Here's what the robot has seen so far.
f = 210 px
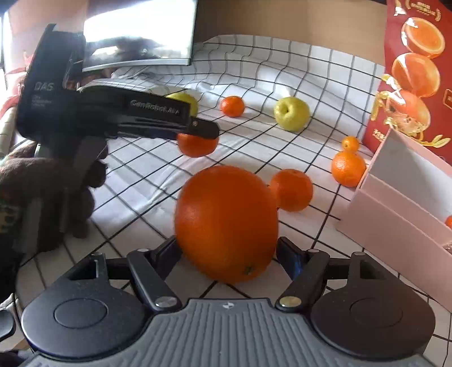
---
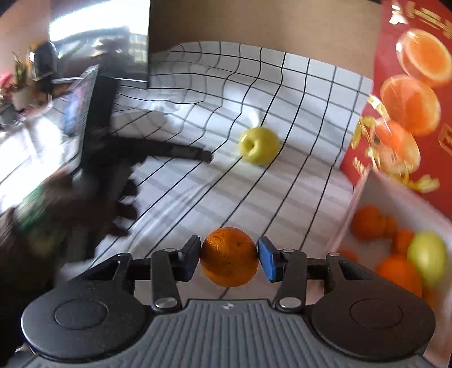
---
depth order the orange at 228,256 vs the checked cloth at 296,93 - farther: checked cloth
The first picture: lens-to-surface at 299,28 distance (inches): 13.1
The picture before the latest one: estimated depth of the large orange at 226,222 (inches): 4.2
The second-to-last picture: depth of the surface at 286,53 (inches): 15.0
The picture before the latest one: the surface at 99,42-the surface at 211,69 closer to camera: surface at 211,69
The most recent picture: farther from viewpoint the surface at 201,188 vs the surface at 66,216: surface at 201,188
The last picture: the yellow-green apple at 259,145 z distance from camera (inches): 11.6
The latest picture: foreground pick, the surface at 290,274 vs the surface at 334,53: surface at 290,274
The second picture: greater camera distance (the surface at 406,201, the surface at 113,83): surface at 406,201
